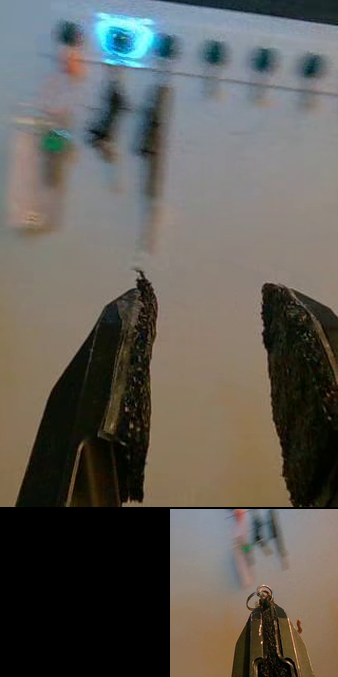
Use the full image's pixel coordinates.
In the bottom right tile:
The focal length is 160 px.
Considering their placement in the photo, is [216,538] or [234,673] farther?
[216,538]

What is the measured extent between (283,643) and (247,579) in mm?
265

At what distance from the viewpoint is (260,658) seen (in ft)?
0.223

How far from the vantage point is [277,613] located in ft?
0.290

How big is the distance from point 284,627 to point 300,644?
11 mm

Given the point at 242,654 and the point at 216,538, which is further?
the point at 216,538

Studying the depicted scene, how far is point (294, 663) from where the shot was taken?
0.064m

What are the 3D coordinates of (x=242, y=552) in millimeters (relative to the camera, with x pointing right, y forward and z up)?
(-24, 307, 81)

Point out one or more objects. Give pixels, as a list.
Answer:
- silver key ring (259, 597)

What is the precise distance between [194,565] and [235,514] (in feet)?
0.396

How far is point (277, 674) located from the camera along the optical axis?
0.064 metres

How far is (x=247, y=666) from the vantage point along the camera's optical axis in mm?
66

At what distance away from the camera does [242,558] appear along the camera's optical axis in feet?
1.022

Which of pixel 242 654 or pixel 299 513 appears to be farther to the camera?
pixel 299 513

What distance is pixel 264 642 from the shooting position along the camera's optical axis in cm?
7.6

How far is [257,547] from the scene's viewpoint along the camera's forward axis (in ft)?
1.037

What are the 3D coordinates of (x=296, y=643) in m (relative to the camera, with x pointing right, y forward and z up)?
(0.019, 0.072, -0.023)
